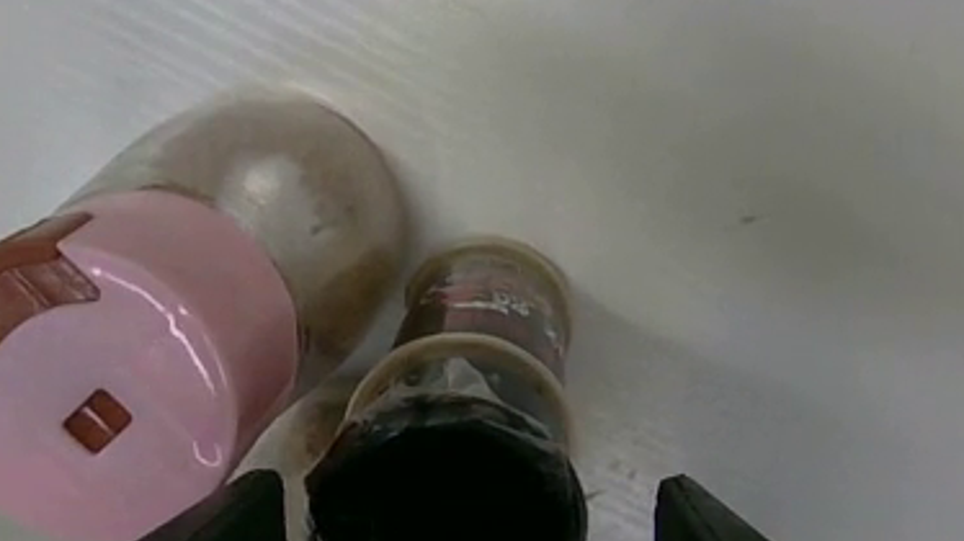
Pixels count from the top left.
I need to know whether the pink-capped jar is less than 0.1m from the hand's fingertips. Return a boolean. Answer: True
